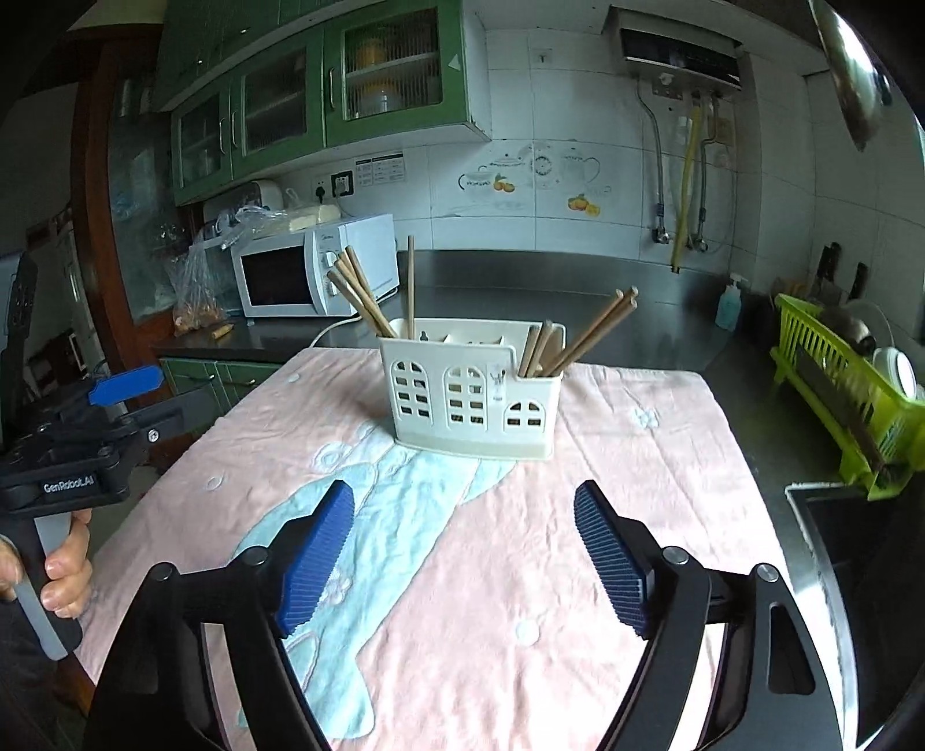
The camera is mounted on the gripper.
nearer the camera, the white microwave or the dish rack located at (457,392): The dish rack
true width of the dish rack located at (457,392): 19 centimetres
